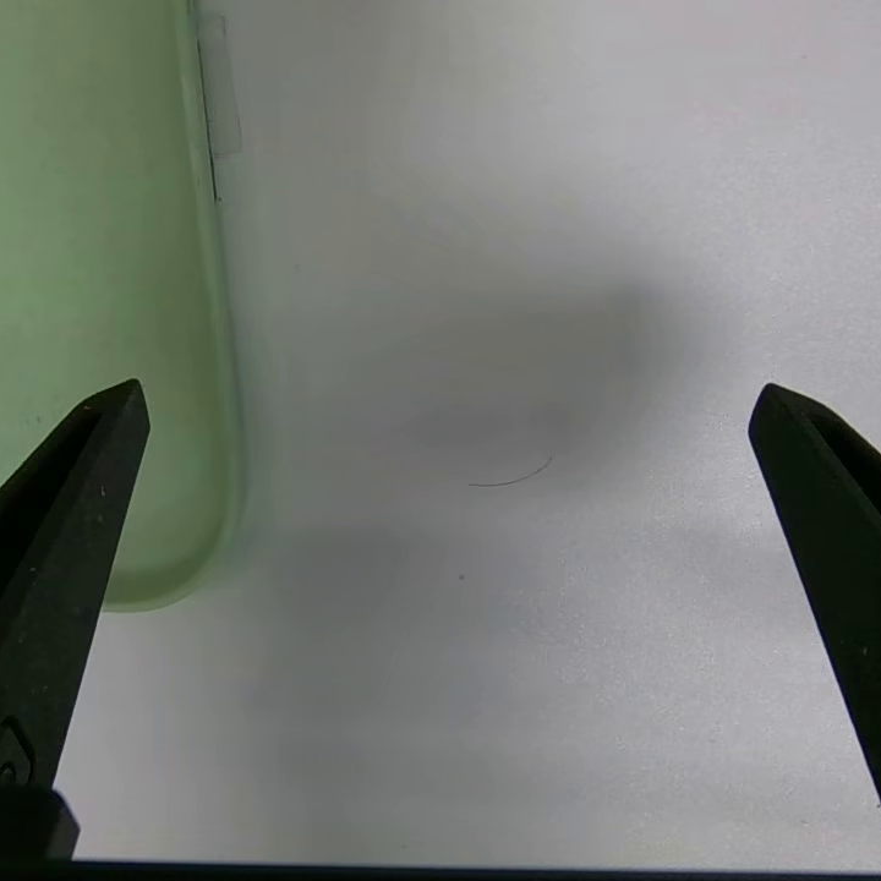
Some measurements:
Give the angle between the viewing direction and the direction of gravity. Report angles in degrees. 13
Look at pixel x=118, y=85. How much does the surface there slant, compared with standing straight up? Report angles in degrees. 89
